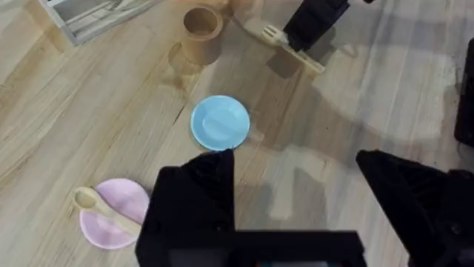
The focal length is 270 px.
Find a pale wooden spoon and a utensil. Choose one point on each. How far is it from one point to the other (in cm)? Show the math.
Pale wooden spoon: pixel (89, 202), depth ≈ 30.8 cm
Utensil: pixel (274, 35), depth ≈ 42.5 cm
Gap across the image ≈ 32.7 cm
Depth gap = 42.5 − 30.8 = 11.7 cm
Total distance = √(gap across the image² + depth gap²) = √(32.7² + 11.7²) = 34.7 cm
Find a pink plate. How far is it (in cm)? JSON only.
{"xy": [124, 193], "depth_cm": 32.3}
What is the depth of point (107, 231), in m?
0.310
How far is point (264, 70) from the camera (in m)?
0.407
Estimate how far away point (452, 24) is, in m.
0.473
